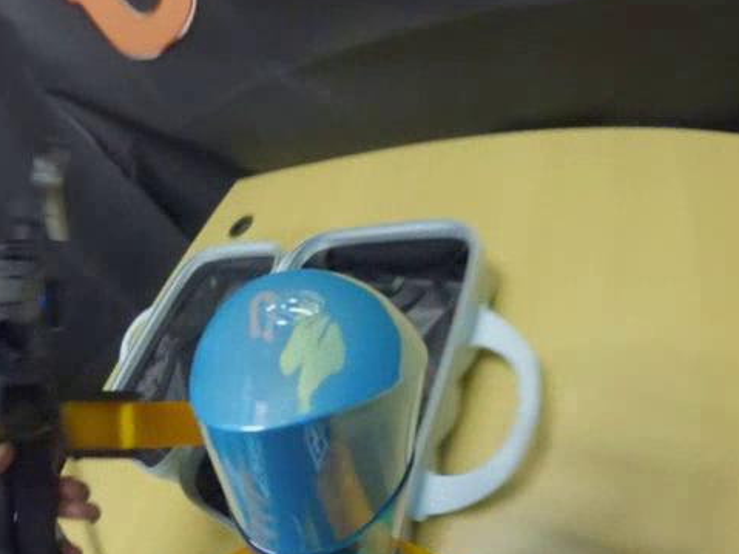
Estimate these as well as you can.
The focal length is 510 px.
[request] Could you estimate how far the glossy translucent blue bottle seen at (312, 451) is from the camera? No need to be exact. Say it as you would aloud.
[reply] sixty millimetres
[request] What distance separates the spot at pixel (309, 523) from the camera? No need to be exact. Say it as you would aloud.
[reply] sixty-eight millimetres
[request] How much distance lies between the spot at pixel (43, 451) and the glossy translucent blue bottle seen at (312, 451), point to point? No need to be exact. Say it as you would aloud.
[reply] two hundred thirty millimetres
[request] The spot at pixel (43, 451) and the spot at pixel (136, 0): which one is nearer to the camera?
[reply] the spot at pixel (43, 451)
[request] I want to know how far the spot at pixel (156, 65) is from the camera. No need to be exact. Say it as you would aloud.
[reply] six hundred twenty-seven millimetres
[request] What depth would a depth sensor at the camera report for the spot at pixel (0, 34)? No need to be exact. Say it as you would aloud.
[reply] five hundred eleven millimetres
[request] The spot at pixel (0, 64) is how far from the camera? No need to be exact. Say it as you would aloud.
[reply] five hundred forty-seven millimetres
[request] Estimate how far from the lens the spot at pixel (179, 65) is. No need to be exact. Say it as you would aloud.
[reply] six hundred thirty-six millimetres
